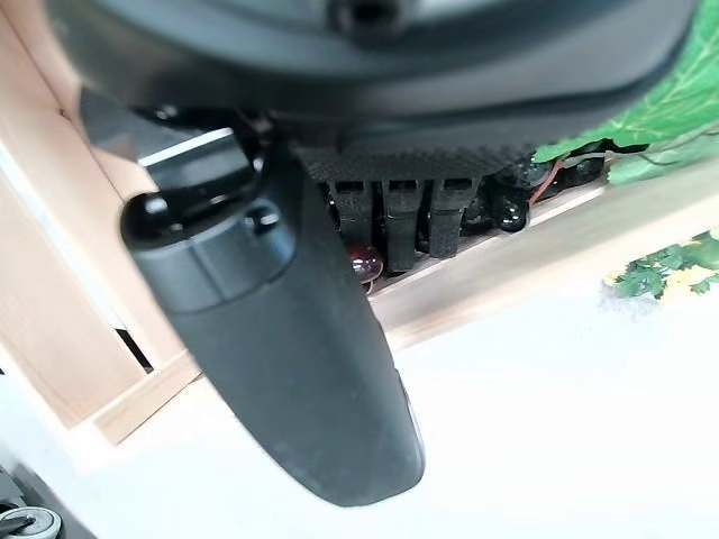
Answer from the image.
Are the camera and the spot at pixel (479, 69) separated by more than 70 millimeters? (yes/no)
no
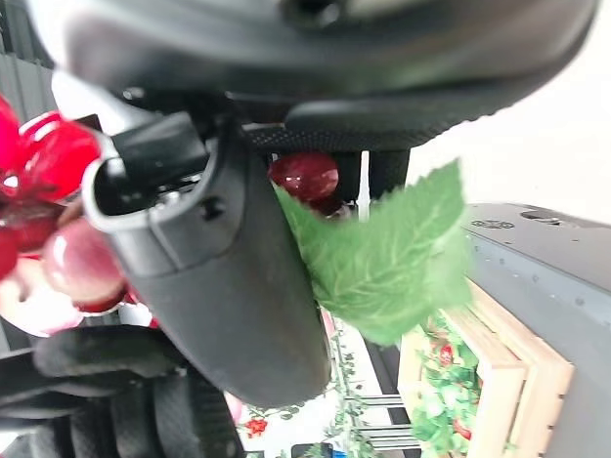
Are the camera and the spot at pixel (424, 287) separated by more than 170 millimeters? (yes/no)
no
